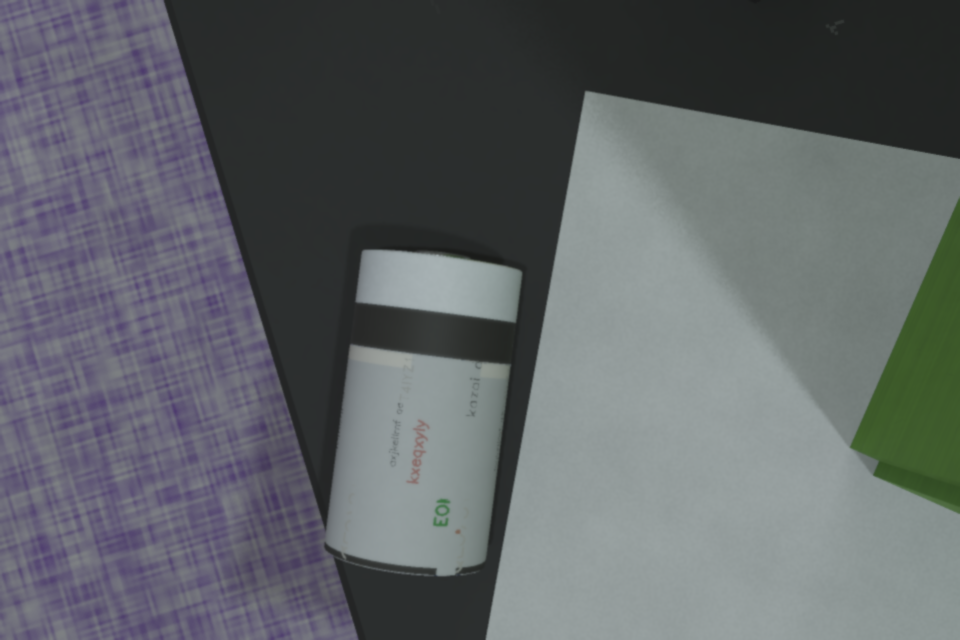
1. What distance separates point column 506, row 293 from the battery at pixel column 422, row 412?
approximately 0.029 meters
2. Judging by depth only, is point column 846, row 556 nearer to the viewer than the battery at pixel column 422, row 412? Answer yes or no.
no
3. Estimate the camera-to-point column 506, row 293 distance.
approximately 0.216 meters
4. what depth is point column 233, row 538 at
approximately 0.938 meters
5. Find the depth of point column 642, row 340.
approximately 0.241 meters
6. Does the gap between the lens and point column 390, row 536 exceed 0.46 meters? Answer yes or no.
no
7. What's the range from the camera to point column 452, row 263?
approximately 0.209 meters
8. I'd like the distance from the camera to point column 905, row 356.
approximately 0.232 meters
